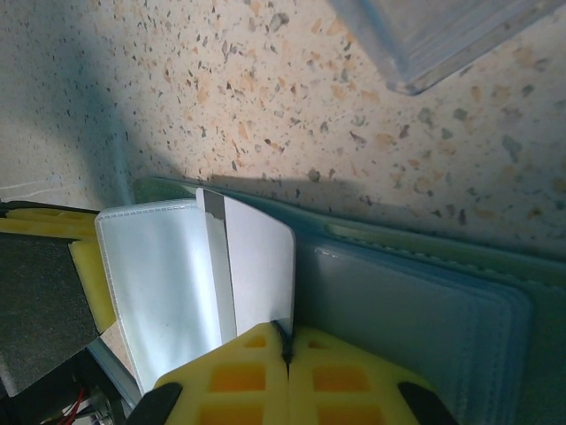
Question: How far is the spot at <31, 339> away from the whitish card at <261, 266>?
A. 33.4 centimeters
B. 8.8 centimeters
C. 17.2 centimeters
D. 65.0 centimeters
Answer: B

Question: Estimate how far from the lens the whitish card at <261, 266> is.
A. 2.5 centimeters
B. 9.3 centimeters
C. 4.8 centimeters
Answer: B

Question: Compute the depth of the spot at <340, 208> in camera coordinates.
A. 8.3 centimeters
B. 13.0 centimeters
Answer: A

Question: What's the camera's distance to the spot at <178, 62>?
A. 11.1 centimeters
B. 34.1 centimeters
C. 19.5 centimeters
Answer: A

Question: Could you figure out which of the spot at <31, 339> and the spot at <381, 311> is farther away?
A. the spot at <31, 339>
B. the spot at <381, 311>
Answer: A

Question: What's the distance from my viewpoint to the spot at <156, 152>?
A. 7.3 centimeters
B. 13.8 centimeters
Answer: B

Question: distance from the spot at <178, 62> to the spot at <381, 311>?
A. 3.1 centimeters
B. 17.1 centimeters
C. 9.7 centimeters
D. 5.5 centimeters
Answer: C

